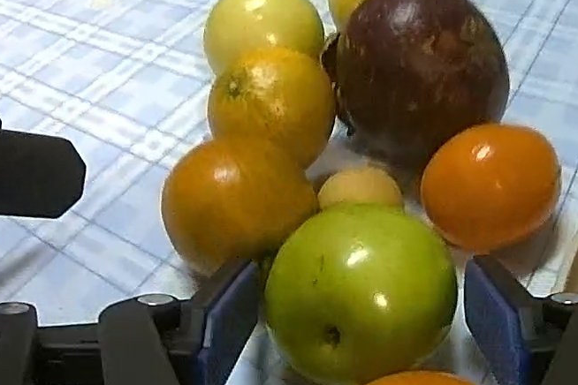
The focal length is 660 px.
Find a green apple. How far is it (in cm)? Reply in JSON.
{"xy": [360, 290], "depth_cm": 12.5}
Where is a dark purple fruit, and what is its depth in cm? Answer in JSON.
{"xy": [423, 71], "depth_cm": 19.6}
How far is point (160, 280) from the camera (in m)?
0.190
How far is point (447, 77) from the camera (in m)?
0.196
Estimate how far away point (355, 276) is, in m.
0.126
